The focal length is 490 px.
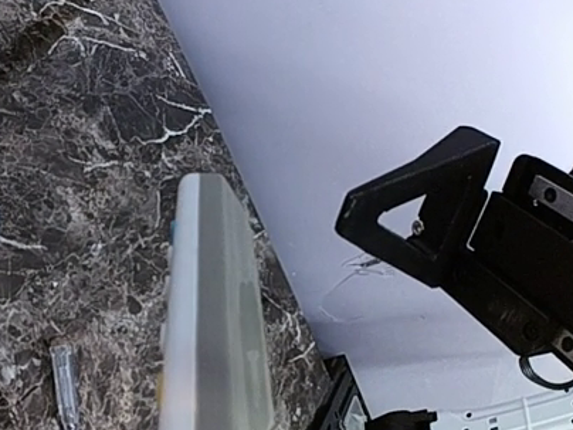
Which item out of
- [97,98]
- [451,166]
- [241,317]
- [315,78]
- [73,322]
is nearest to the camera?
[241,317]

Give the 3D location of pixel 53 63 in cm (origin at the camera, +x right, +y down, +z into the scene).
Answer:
(-20.5, -13.7, 38.5)

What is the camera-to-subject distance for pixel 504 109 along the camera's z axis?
23.09 inches

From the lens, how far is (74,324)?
313 mm

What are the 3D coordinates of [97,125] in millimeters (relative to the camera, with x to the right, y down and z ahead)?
(-170, -82, 413)

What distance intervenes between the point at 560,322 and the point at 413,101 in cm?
50.0

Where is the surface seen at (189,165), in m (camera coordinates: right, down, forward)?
(-0.108, -0.055, 0.533)

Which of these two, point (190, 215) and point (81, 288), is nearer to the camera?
point (190, 215)

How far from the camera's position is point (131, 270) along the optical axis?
389 millimetres

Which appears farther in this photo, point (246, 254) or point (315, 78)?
point (315, 78)

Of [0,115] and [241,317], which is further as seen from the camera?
[0,115]

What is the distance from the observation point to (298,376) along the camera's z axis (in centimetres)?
57.8

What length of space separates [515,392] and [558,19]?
52.9 cm

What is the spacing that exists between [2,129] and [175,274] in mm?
284

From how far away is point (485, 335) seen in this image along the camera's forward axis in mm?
659

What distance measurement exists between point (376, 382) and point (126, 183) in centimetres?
50.7

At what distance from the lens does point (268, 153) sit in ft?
2.297

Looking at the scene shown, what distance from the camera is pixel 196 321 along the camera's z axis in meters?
0.093

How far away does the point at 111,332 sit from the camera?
1.124 feet

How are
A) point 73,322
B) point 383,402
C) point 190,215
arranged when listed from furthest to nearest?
point 383,402 > point 73,322 > point 190,215

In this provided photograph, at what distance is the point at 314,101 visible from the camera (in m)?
0.664

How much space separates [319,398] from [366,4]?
524 millimetres

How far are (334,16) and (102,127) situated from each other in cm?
36.9
